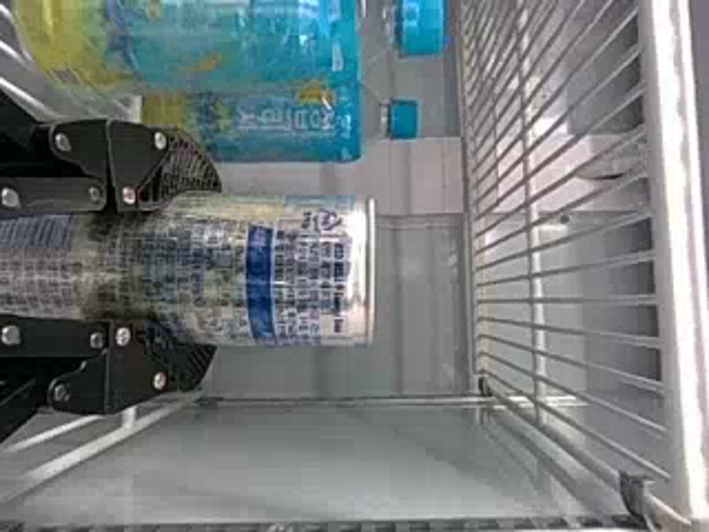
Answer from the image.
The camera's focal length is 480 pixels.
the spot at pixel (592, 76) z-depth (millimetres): 519
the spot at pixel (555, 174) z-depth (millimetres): 498
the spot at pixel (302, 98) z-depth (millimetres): 351
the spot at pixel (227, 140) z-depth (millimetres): 360
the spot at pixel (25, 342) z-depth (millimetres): 108
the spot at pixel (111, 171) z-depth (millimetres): 134
